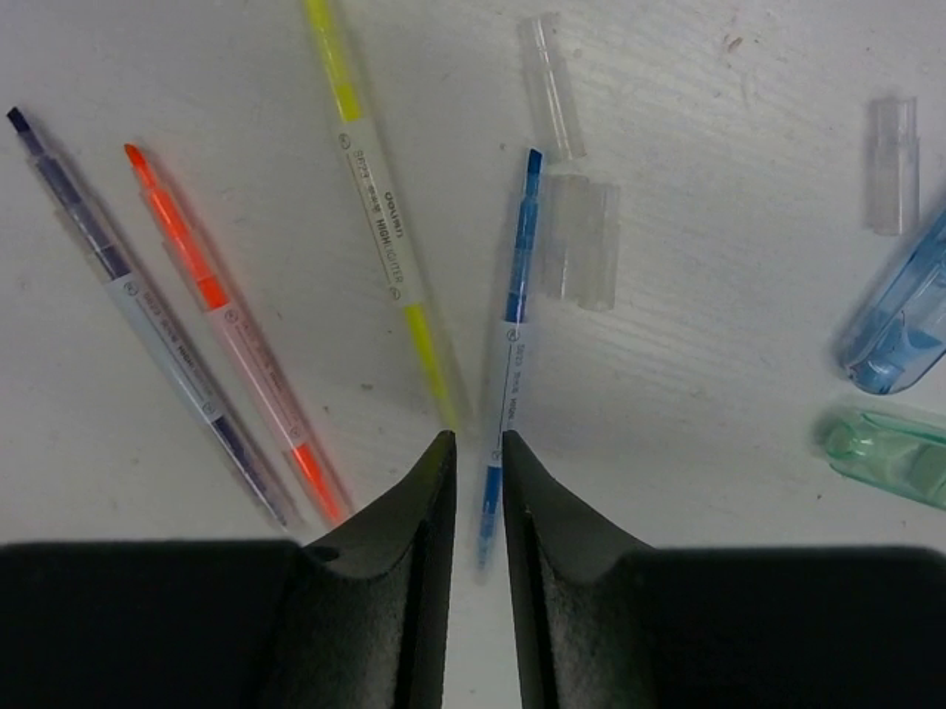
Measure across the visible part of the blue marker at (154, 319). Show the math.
Physical span ~ 1.0 cm
Edge pixels: (136, 332), (168, 310)
Span in pixels = sqrt((168 - 136)**2 + (332 - 310)**2) = 39 px
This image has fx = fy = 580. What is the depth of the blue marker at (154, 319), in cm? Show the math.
Depth = focal length * physical span / span in pixels = 580 * 1.0 / 39 = 14.9 cm
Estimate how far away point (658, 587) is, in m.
0.034
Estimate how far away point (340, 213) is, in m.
0.155
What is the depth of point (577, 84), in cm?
14.1
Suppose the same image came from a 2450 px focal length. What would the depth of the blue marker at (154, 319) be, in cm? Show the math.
Depth = focal length * physical span / span in pixels = 2450 * 1.0 / 39 = 62.8 cm
